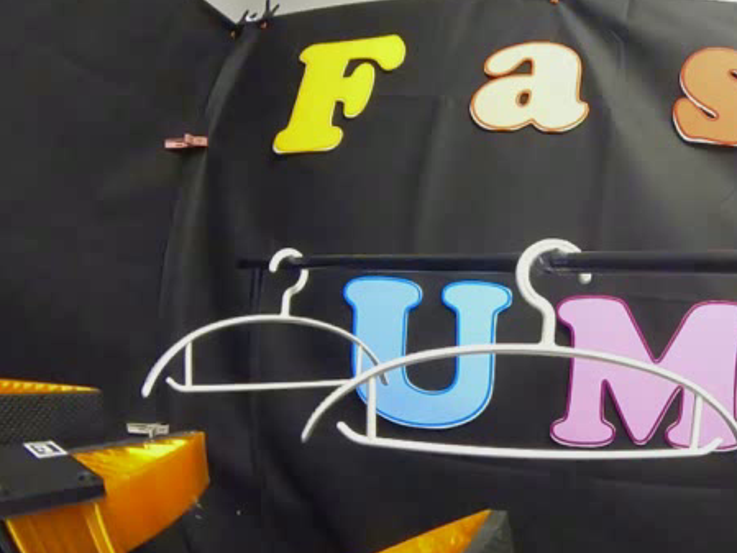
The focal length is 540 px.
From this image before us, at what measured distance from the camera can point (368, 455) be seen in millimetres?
978

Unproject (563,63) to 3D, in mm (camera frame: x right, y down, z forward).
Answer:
(361, -506, 955)

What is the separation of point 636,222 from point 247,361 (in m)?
0.838

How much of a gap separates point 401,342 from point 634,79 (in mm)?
744

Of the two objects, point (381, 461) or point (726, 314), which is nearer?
point (726, 314)

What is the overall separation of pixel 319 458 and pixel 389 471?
150mm

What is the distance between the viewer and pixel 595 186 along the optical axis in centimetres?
88.7

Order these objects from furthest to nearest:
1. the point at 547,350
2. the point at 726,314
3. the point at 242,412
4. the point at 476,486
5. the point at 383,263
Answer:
the point at 242,412
the point at 476,486
the point at 726,314
the point at 383,263
the point at 547,350

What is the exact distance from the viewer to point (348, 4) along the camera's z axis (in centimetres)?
124.5

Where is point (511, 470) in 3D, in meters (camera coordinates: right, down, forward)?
(0.228, 0.394, 0.865)

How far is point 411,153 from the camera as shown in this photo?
1.042 meters

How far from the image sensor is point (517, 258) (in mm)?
427

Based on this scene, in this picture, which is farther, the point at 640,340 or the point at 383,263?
the point at 640,340

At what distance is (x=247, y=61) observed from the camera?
4.099ft

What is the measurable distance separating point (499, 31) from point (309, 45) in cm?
47.6

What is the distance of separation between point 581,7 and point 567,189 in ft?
1.691

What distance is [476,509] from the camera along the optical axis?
885 millimetres

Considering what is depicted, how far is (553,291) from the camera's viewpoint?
0.877m

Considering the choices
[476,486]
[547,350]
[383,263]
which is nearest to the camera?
[547,350]

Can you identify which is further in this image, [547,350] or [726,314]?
[726,314]

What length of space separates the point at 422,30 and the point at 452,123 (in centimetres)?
31.1

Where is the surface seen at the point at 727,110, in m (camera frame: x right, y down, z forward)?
(0.655, -0.382, 0.790)

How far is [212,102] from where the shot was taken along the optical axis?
123.7cm
